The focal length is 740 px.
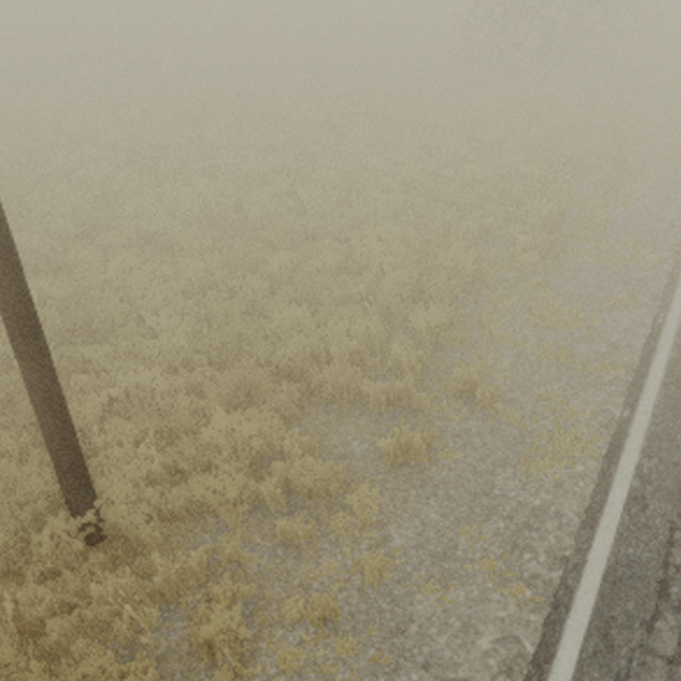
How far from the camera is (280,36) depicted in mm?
26784

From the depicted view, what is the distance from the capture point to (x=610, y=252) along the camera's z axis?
42.0 ft

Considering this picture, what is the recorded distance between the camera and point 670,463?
772 centimetres

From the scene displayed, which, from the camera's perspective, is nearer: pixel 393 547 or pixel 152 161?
pixel 393 547

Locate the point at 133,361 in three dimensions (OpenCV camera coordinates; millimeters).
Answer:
(-2663, 320, 9827)

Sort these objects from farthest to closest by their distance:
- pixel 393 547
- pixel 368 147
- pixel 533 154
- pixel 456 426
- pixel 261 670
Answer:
pixel 368 147 → pixel 533 154 → pixel 456 426 → pixel 393 547 → pixel 261 670

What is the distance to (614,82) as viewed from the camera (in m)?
21.9

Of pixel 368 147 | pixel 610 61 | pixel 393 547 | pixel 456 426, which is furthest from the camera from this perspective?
pixel 610 61

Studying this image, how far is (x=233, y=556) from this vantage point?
22.7ft

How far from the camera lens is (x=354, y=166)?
16484mm

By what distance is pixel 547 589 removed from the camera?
21.3ft

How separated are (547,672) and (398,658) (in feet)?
4.00

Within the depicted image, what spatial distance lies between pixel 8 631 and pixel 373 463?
3.90 metres

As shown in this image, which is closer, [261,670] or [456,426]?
[261,670]

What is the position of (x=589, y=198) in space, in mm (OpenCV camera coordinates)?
(4875, -2693, 14699)

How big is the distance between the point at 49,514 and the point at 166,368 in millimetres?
2872

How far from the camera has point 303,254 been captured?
12485 mm

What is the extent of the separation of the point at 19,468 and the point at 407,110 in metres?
14.0

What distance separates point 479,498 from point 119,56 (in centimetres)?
2243

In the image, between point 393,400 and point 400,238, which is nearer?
point 393,400

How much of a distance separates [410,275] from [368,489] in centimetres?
498

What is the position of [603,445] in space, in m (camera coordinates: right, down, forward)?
(3.00, 1.21, 8.25)

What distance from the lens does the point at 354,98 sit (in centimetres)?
2187
